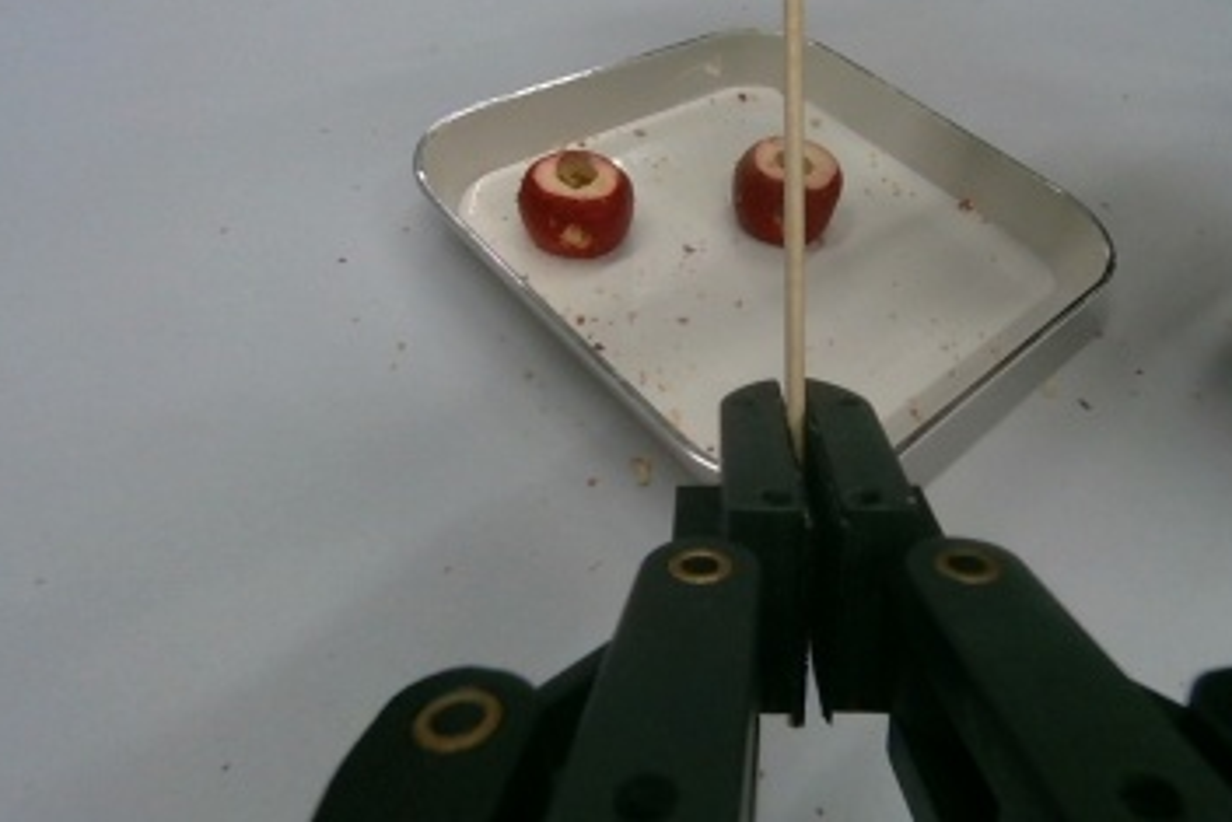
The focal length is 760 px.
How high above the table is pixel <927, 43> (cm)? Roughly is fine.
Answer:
Its height is 0 cm.
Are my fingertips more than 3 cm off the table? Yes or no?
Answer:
Yes
